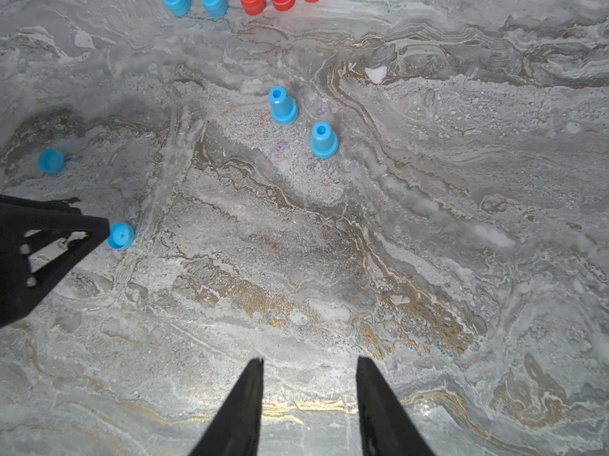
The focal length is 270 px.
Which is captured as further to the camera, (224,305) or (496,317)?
(224,305)

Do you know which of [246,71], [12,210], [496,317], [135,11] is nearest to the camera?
[12,210]

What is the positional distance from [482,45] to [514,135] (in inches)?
3.51

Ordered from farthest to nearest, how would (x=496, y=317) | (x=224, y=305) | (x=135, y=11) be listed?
(x=135, y=11), (x=224, y=305), (x=496, y=317)

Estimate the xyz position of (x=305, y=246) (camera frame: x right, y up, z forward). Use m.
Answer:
(0.001, -0.016, 0.257)

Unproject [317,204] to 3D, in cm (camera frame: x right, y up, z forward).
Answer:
(1.3, 2.2, 26.0)

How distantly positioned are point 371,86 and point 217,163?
0.172m

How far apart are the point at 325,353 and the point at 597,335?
21.7 centimetres

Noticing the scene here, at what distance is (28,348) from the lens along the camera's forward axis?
0.293m

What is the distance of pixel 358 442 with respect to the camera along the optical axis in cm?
22.9

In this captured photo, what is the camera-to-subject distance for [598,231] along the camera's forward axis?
0.707ft

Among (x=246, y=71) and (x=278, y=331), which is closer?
(x=278, y=331)

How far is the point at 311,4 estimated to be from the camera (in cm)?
28.7

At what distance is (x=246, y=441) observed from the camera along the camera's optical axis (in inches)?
2.92

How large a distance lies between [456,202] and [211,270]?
0.779ft

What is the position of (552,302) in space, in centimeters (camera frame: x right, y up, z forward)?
(20.3, -5.6, 21.6)

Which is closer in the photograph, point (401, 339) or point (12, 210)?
point (12, 210)

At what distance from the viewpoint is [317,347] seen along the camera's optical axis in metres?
0.244

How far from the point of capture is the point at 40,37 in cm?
34.7

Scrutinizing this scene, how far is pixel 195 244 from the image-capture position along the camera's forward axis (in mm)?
276

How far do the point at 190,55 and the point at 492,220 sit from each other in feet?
1.150

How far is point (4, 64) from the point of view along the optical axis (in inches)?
13.81

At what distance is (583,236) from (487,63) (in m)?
0.166
